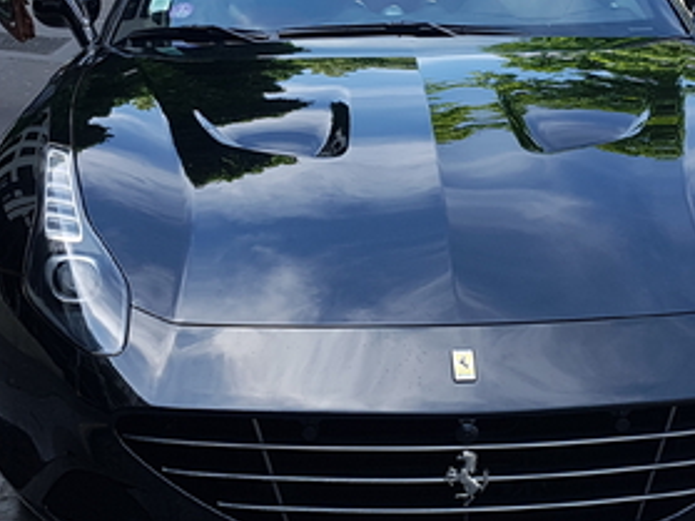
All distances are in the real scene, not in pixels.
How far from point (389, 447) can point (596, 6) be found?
2.01 m

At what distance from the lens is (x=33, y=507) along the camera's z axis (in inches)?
113

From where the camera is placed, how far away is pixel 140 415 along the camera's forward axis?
2.59 meters

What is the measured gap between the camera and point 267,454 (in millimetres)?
2556

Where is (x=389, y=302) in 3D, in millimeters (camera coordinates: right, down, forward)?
(80, 79, 2633)

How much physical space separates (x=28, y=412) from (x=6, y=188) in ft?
1.95

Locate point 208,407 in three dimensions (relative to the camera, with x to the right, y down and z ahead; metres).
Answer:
(-0.25, 0.26, 2.52)

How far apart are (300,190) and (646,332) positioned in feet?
2.59

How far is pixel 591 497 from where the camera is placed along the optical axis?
259cm

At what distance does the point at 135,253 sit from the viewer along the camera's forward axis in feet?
9.17

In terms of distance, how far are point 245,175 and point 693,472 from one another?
1.11 meters

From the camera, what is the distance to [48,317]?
278cm

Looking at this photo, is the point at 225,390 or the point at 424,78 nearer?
the point at 225,390

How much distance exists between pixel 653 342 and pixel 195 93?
1376 millimetres

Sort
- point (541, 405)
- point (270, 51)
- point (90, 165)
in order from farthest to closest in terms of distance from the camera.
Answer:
1. point (270, 51)
2. point (90, 165)
3. point (541, 405)

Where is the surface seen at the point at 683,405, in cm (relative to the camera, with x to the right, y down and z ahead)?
(61, 26, 254)

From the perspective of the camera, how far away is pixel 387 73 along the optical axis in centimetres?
352

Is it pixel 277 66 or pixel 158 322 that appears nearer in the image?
pixel 158 322

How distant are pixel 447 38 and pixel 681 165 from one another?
100 cm

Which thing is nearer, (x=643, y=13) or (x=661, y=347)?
(x=661, y=347)

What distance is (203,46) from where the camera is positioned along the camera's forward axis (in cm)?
381

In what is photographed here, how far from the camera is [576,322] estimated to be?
8.53 ft

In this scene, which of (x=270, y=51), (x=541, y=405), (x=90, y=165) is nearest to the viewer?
(x=541, y=405)
